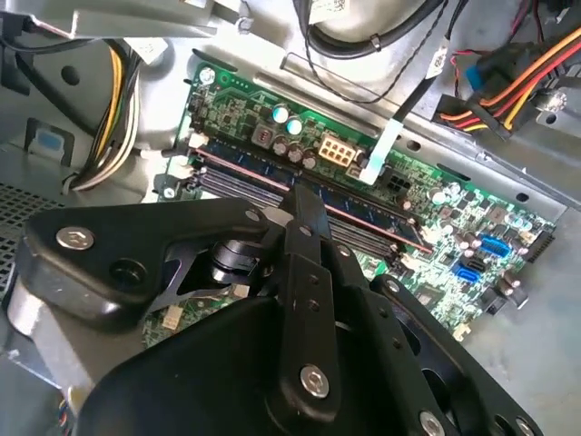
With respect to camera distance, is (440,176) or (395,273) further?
(395,273)

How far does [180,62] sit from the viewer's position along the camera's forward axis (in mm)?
194

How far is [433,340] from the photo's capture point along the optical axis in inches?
3.82

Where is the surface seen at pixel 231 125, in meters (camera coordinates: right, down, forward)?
(-0.033, -0.051, 0.200)

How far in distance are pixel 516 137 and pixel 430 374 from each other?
12.1 centimetres

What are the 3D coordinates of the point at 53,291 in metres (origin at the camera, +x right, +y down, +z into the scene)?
(-0.043, 0.013, 0.064)

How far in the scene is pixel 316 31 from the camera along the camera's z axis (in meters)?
0.19

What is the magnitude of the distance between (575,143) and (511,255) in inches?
5.12

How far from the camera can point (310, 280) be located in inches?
3.64

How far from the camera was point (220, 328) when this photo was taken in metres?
0.07

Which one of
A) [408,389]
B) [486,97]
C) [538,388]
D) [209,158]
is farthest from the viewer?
[538,388]

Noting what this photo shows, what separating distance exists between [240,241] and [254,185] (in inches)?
4.33

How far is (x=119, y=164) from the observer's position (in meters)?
0.20

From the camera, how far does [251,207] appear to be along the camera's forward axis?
118 millimetres

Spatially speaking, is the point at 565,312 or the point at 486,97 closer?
the point at 486,97

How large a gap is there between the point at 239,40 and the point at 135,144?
8.5 cm

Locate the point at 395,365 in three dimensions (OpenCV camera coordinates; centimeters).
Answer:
(2.2, 3.0, 7.3)

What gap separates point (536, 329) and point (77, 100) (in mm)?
309

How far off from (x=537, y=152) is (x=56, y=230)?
0.17 meters

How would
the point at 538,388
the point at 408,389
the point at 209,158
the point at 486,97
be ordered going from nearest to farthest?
the point at 408,389
the point at 486,97
the point at 209,158
the point at 538,388

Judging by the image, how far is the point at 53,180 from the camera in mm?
202

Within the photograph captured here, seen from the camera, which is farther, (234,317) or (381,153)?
(381,153)

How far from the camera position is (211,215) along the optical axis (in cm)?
10.1
